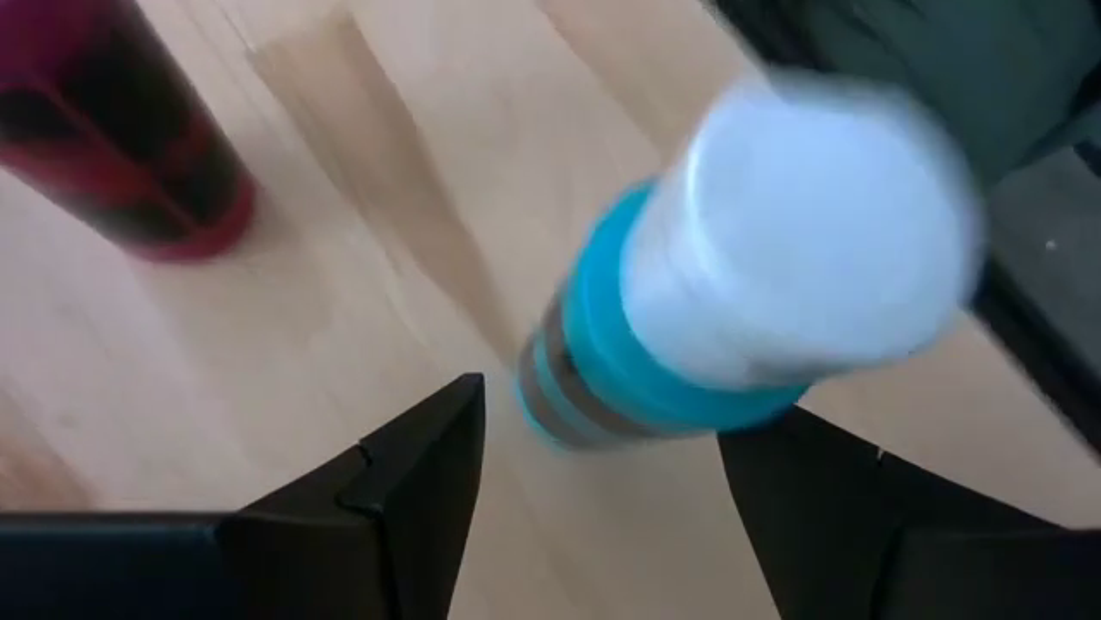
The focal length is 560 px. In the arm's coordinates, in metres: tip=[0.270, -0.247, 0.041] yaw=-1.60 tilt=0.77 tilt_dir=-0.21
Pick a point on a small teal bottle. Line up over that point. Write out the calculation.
Small teal bottle: at (594, 369)
Going straight down, the gripper lands at: (605, 412)
Gap right in the image ≈ -0.012 m
Gap up in the image ≈ -0.004 m
Image right, in the arm's axes = (cos(yaw), sin(yaw)) = (cos(-1.60), sin(-1.60)) = (-0.029, -1.000)
Image up, in the arm's axes = (-sin(yaw), cos(yaw)) = (1.000, -0.029)
Move = gap right × image right + gap up × image up = -0.012 × (-0.029, -1.000) + (-0.004) × (1.000, -0.029) = (-0.004, 0.012) m
New position = tip + move = (0.270, -0.247) + (-0.004, 0.012) = (0.266, -0.235) m
Distance to move = √((-0.004)² + 0.012²) = 0.013 m
Lined up before the move (within 0.02 m)? 0.013 < 0.02, so yes
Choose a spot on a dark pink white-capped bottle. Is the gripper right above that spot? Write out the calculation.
Dark pink white-capped bottle: at (121, 145)
Going straight down, the gripper lands at: (605, 412)
Gap right in the image ≈ -0.088 m
Gap up in the image ≈ 0.036 m
Image right, in the arm's axes = (cos(yaw), sin(yaw)) = (cos(-1.60), sin(-1.60)) = (-0.029, -1.000)
Image up, in the arm's axes = (-sin(yaw), cos(yaw)) = (1.000, -0.029)
Move = gap right × image right + gap up × image up = -0.088 × (-0.029, -1.000) + 0.036 × (1.000, -0.029) = (0.039, 0.087) m
New position = tip + move = (0.270, -0.247) + (0.039, 0.087) = (0.309, -0.160) m
Distance to move = √(0.039² + 0.087²) = 0.095 m
Lined up (within 0.02 m)? 0.095 ≥ 0.02, so no
